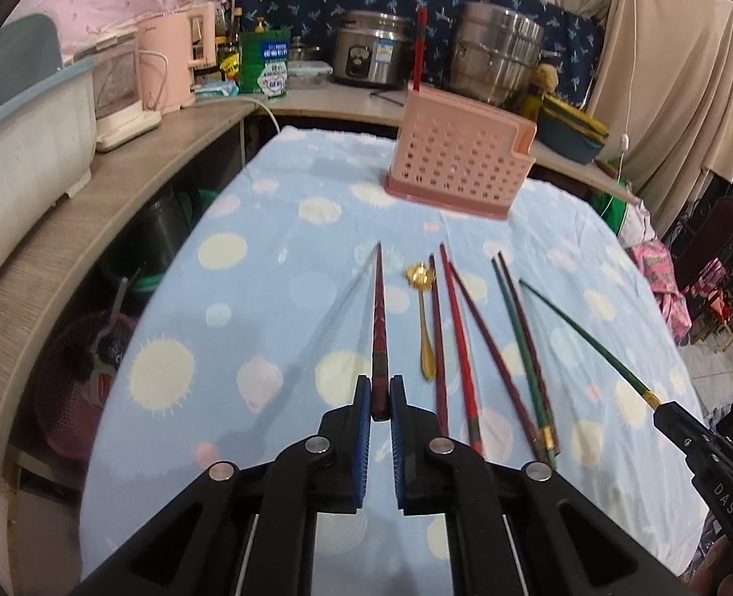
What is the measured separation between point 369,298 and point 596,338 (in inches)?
10.35

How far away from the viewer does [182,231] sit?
0.58 m

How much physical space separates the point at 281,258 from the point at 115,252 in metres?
0.47

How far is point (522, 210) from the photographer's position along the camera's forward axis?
0.45 metres

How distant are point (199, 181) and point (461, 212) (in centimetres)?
64.4

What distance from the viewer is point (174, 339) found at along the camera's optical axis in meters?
0.22

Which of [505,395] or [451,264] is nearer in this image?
[505,395]

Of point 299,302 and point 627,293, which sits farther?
point 627,293

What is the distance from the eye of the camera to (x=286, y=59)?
0.58 m

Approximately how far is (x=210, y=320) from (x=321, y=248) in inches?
5.12

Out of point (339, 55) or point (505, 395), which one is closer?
point (505, 395)

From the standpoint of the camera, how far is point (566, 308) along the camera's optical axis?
30.9 centimetres

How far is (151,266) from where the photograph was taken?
507 millimetres

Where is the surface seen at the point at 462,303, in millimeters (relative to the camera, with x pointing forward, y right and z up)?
(292, 92, -5)

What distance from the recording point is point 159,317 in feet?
0.76

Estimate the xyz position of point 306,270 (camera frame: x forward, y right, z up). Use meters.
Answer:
(0.288, -0.056, 0.026)

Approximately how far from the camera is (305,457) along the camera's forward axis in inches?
2.63
